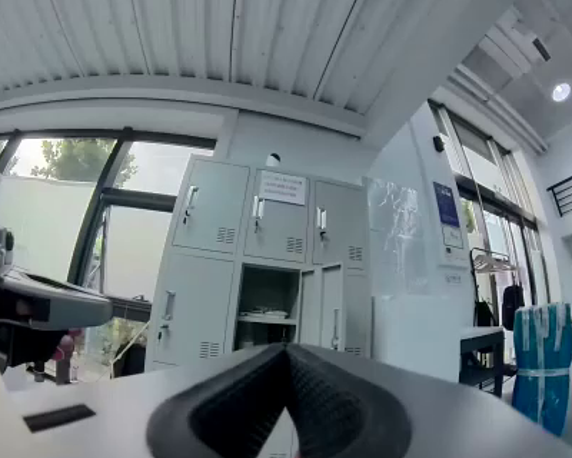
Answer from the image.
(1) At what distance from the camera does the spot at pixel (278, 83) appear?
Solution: About 160.8 centimeters from the camera.
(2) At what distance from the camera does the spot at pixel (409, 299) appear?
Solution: About 85.1 centimeters from the camera.
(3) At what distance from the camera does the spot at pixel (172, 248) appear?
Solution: About 78.5 centimeters from the camera.
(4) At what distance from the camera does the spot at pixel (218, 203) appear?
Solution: About 88.8 centimeters from the camera.
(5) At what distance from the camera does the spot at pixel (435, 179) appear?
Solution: About 198.9 centimeters from the camera.
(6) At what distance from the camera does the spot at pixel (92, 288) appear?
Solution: About 129.6 centimeters from the camera.
